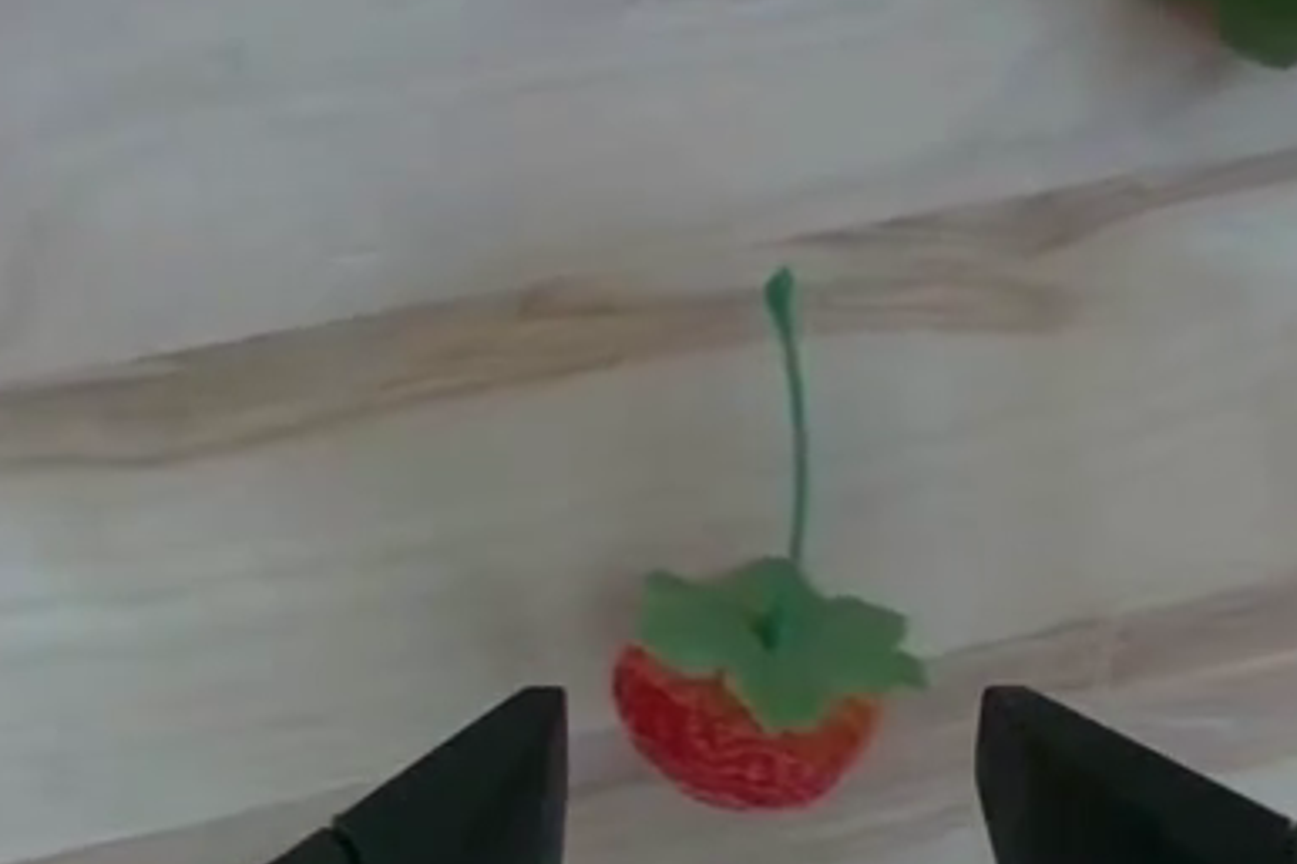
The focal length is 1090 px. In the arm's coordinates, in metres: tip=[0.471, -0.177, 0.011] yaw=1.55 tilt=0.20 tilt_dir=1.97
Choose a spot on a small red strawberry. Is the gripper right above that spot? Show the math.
Small red strawberry: at (744, 704)
Going straight down, the gripper lands at: (785, 743)
Error right in the picture ~ -0.005 m
Error up in the picture ~ 0.005 m
Picture right, in the arm's axes = (cos(yaw), sin(yaw)) = (cos(1.55), sin(1.55)) = (0.021, 1.000)
Picture up, in the arm's axes = (-sin(yaw), cos(yaw)) = (-1.000, 0.021)
Move = error right * picture right + error up * picture up = -0.005 * (0.021, 1.000) + 0.005 * (-1.000, 0.021) = (-0.005, -0.005) m
Goal = tip + move = (0.471, -0.177) + (-0.005, -0.005) = (0.466, -0.182) m
Distance to move = sqrt((-0.005)**2 + (-0.005)**2) = 0.007 m
Lined up (within 0.02 m)? 0.007 < 0.02, so yes
